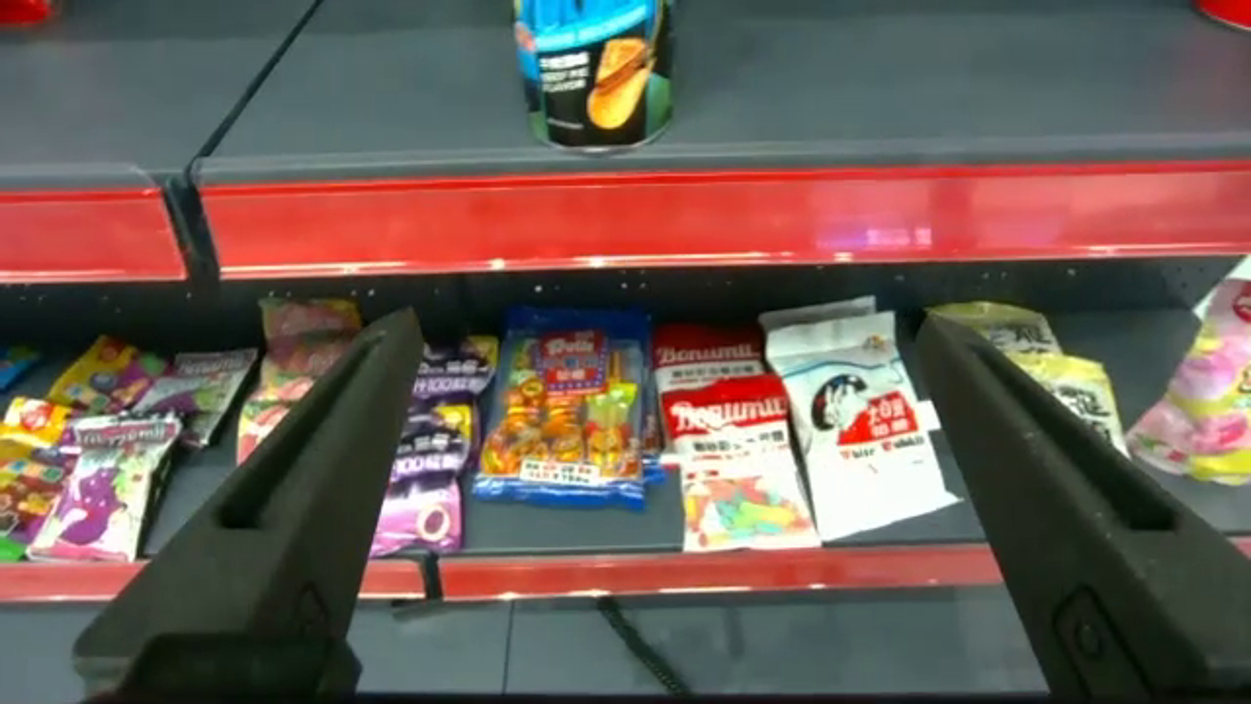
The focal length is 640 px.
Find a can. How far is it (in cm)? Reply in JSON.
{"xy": [593, 42], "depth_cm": 23.6}
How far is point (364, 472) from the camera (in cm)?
9.9
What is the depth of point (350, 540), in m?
0.09
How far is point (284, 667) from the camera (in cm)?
6.2
